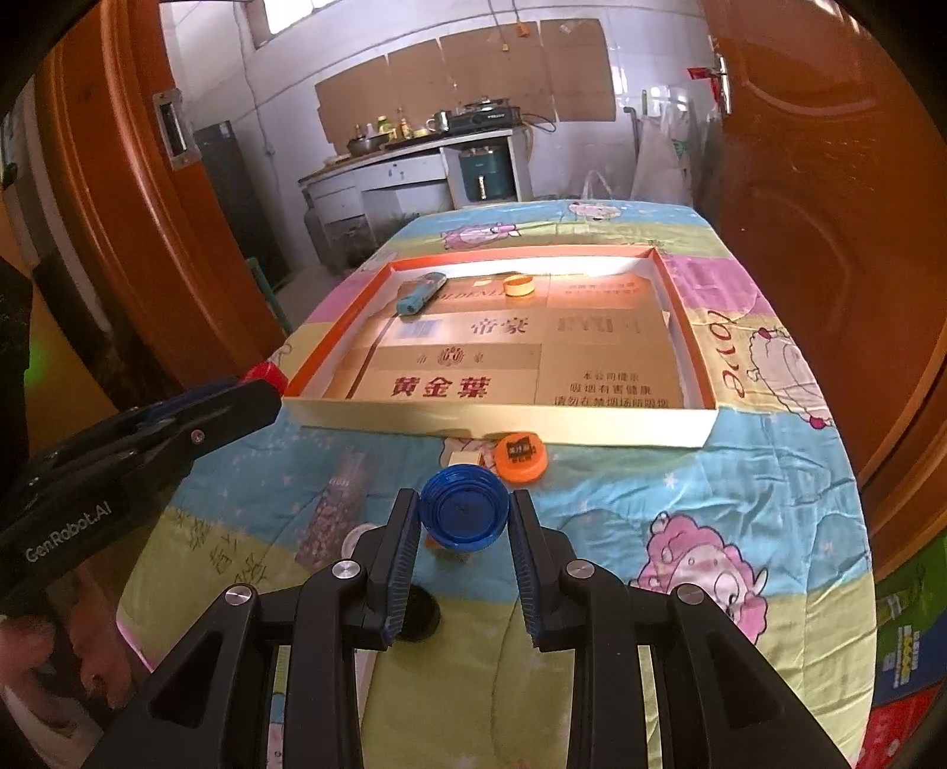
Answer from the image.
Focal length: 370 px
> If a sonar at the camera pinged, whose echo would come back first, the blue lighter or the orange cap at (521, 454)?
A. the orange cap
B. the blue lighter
A
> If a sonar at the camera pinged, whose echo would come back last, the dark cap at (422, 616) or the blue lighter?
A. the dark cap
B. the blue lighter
B
